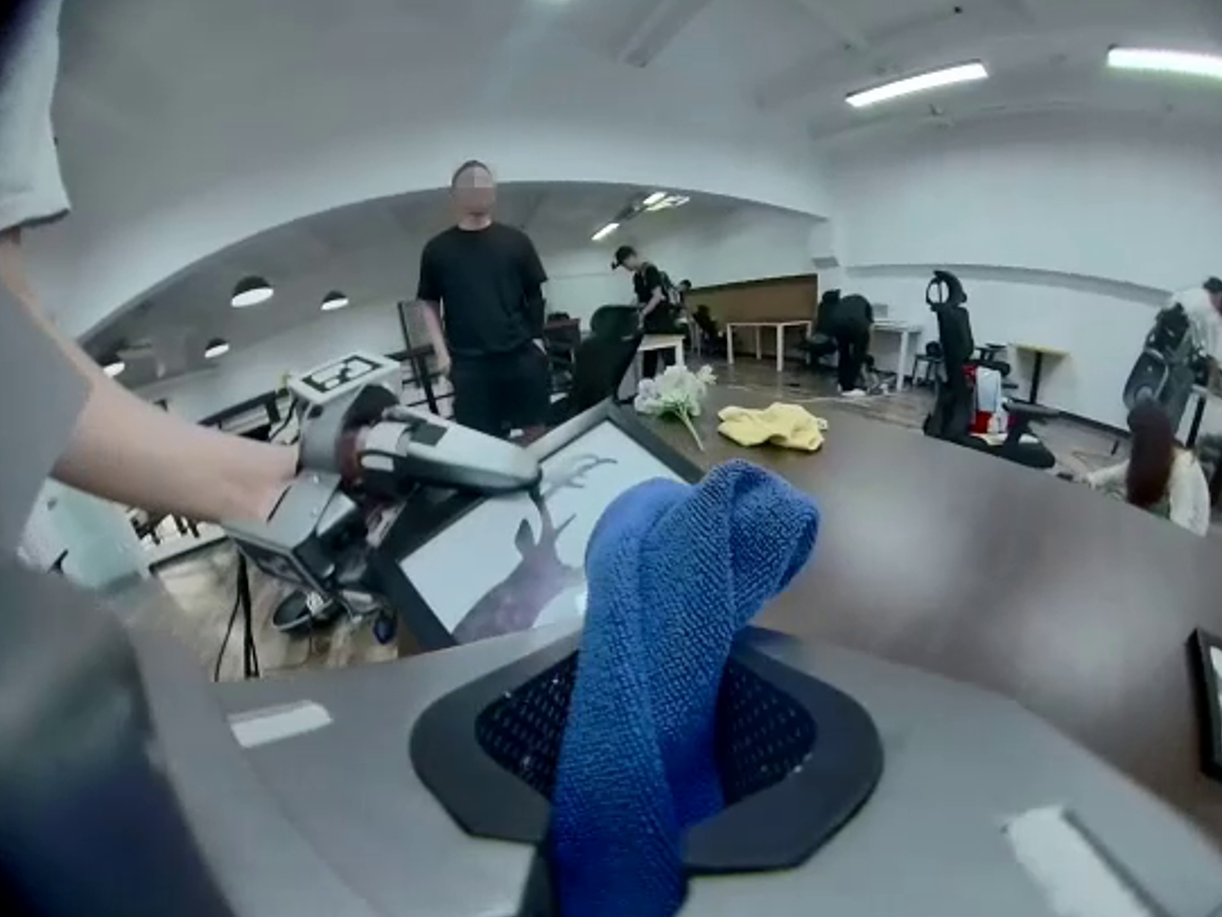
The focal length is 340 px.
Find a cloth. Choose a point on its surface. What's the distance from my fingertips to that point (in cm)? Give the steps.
Where the fingertips would meet: pixel (636, 613), depth ≈ 10.7 cm
Cloth: pixel (787, 428), depth ≈ 53.5 cm
Ahead = object depth − fingertip depth = 53.5 − 10.7 = 42.8 cm
Right of the fingertips ≈ 21.8 cm
Down from the fingertips ≈ -9.4 cm
Total distance = √(ahead² + right² + down²) = √(42.8² + 21.8² + (-9.4)²) = 48.9 cm
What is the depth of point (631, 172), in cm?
241.6
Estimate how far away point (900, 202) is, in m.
2.826
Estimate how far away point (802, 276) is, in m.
4.142
